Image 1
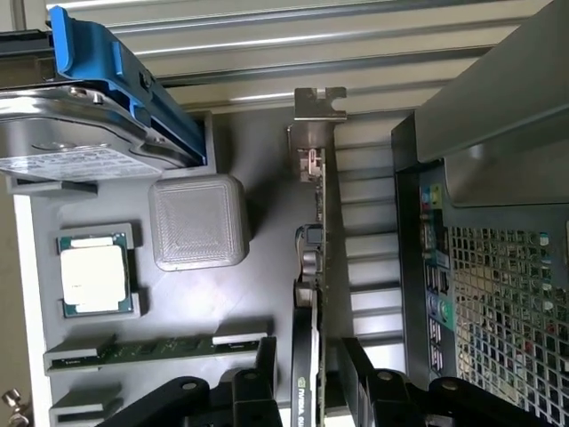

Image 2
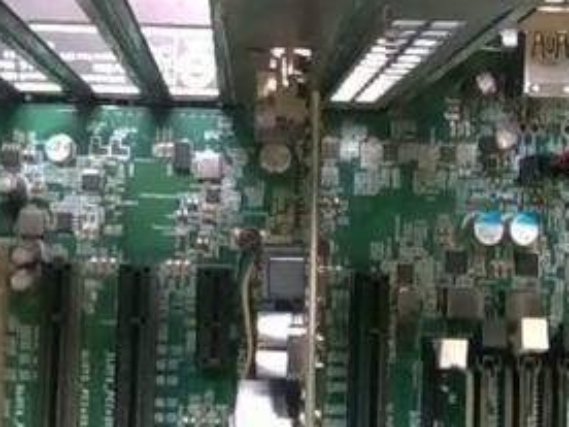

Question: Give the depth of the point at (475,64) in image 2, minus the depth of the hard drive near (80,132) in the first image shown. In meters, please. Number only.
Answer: 0.090

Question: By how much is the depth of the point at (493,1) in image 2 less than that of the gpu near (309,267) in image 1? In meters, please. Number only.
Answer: 0.048

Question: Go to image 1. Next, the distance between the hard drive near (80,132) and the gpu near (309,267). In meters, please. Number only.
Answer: 0.109

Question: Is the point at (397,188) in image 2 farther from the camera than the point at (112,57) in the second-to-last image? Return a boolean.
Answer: True

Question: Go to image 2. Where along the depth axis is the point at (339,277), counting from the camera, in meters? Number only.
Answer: 0.221

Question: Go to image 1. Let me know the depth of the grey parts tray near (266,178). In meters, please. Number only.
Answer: 0.249

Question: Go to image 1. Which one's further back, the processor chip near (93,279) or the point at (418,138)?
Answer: processor chip near (93,279)

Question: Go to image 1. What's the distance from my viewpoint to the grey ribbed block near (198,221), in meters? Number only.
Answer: 0.109

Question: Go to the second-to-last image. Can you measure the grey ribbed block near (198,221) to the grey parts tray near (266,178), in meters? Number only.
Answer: 0.144

